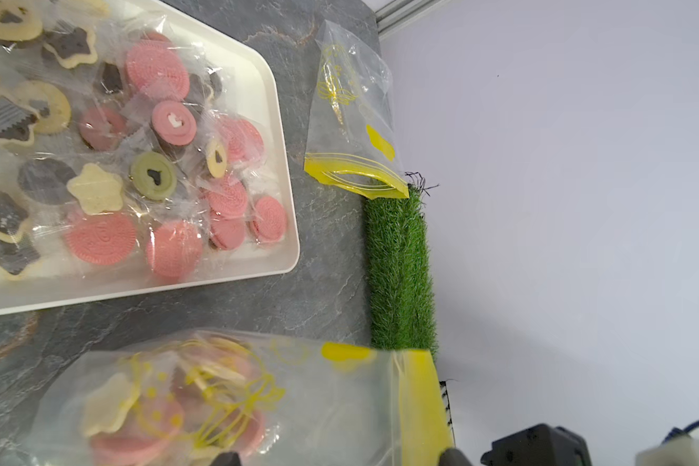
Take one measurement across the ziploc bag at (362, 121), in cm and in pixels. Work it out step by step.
Physical span ≈ 20.5 cm
Edge pixels: (355, 192), (370, 48)
Apparent span = √((370 - 355)² + (192 - 48)²) = 145 px
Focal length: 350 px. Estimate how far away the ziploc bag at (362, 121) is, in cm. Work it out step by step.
Depth = focal length × physical span / apparent span = 350 × 20.5 / 145 = 49.5 cm
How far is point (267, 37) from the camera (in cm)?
43.0
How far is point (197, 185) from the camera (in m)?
0.277
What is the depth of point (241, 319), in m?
0.353
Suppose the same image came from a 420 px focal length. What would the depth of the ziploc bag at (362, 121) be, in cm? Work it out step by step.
Depth = focal length × physical span / apparent span = 420 × 20.5 / 145 = 59.4 cm
